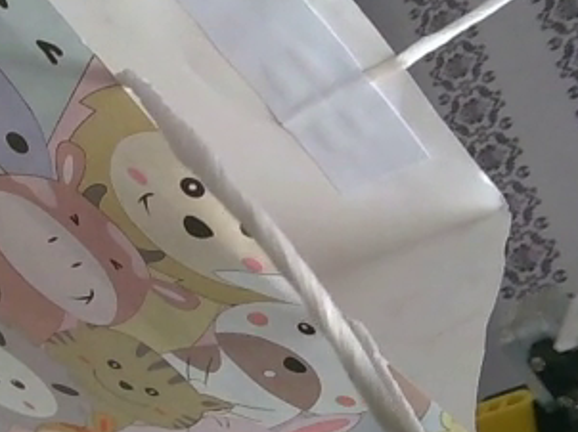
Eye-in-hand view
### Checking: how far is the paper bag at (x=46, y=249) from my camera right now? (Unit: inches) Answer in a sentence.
Measured from the camera, the paper bag at (x=46, y=249) is 7.6in away.

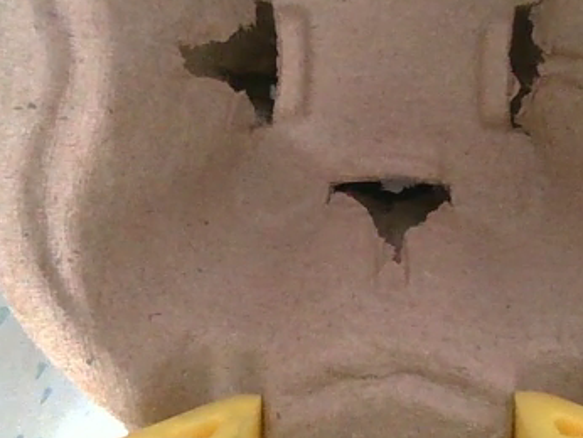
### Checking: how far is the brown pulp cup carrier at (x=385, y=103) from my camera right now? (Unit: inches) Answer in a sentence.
Measured from the camera, the brown pulp cup carrier at (x=385, y=103) is 4.6in away.

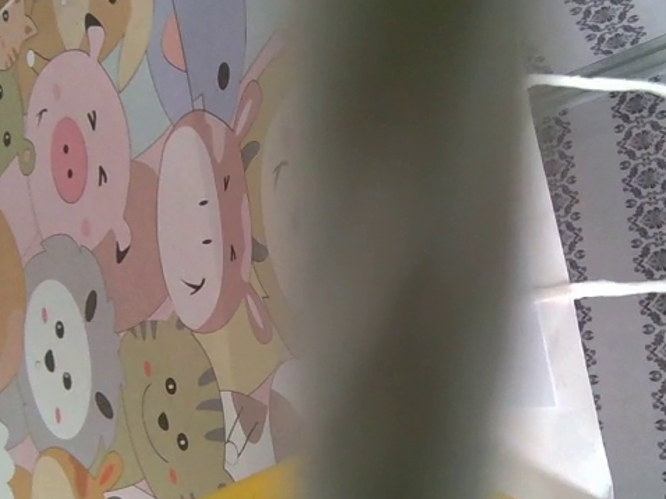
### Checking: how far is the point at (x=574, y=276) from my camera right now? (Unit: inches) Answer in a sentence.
Measured from the camera, the point at (x=574, y=276) is 30.3in away.

